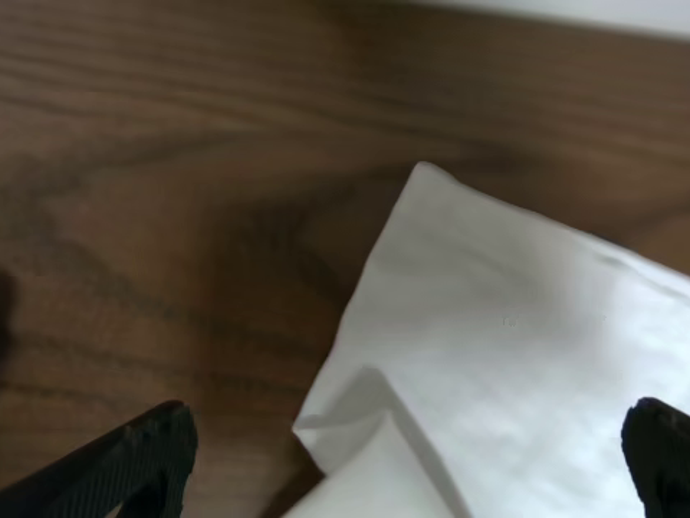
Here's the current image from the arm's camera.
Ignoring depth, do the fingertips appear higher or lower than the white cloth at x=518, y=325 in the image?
lower
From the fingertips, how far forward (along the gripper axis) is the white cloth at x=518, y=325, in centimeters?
7.2 cm
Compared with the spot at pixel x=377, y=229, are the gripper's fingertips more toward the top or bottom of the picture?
bottom
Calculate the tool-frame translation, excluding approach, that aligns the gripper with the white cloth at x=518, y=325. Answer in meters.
0.039 m to the right and 0.024 m down
